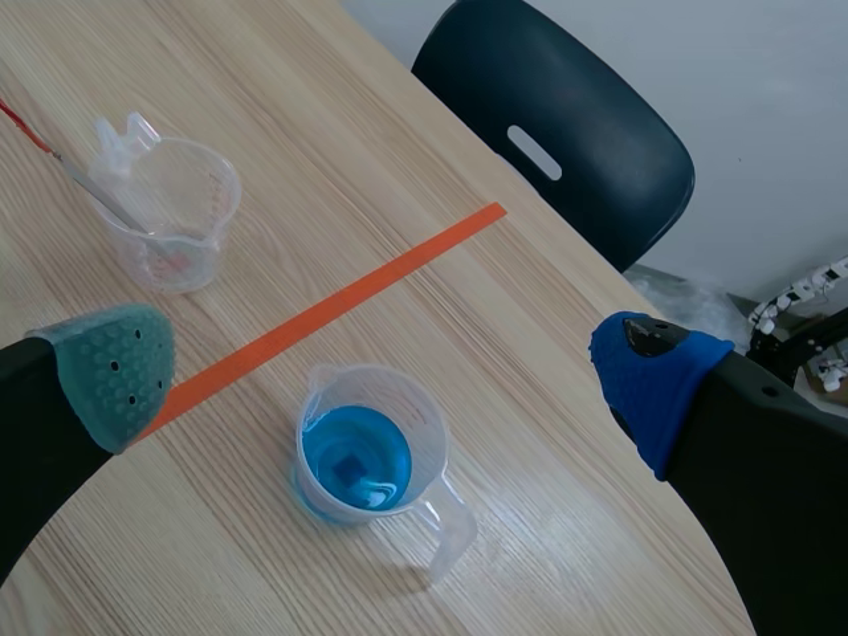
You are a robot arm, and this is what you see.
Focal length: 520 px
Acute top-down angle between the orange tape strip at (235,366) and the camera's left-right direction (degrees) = 44
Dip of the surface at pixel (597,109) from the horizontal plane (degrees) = 51
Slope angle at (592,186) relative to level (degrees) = 76
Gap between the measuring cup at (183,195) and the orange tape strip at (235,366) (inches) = 2.0
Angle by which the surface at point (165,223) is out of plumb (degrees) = 85
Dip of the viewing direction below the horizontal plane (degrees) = 54
